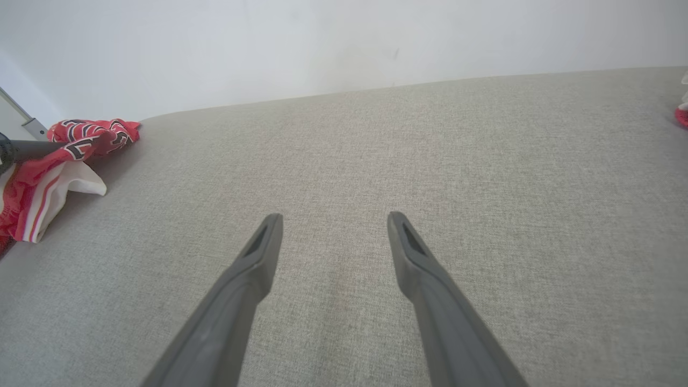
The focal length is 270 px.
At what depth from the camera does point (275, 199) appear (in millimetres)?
231

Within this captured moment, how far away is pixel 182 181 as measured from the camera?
0.284 metres

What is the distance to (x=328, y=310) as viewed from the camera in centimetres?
15.9

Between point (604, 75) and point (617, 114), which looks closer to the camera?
point (617, 114)

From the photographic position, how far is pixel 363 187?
21.6 cm

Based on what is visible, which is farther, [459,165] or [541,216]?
[459,165]

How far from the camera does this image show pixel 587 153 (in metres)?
0.192

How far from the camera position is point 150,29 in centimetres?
56.0

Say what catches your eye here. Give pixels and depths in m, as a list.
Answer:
- garment (65, 151): 0.285 m

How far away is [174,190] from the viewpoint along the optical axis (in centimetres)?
27.7

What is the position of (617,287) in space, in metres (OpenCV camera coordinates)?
(0.145, 0.040, 0.130)

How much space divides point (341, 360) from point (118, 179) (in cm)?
37.2

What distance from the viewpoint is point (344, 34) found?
475mm

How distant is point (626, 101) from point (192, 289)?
16.16 inches

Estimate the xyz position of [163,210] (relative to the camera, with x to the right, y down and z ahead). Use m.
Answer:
(-0.179, -0.001, 0.258)

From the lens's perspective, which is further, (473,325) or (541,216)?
(541,216)

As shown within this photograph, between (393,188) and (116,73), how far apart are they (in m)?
0.871

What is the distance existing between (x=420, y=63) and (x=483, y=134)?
318 mm
